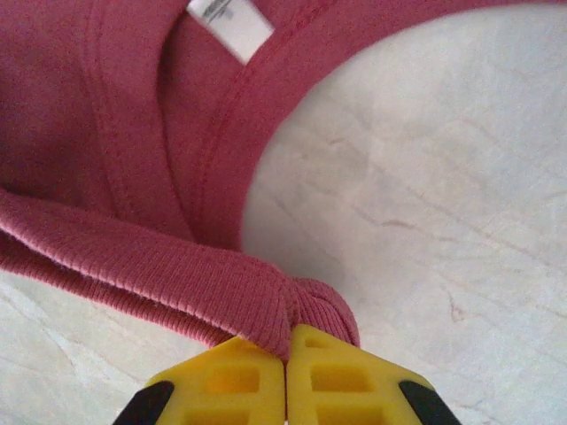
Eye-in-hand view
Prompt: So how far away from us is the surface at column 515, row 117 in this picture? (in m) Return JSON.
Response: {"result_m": 0.102}

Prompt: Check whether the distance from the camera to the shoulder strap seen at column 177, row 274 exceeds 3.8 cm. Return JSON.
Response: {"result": true}

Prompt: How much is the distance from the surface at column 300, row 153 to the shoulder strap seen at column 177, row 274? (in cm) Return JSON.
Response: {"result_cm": 5.3}

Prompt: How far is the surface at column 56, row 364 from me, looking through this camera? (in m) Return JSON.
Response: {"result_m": 0.164}

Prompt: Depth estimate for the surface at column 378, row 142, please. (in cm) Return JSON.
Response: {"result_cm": 10.7}

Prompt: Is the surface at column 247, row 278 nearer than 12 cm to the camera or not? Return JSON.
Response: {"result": true}

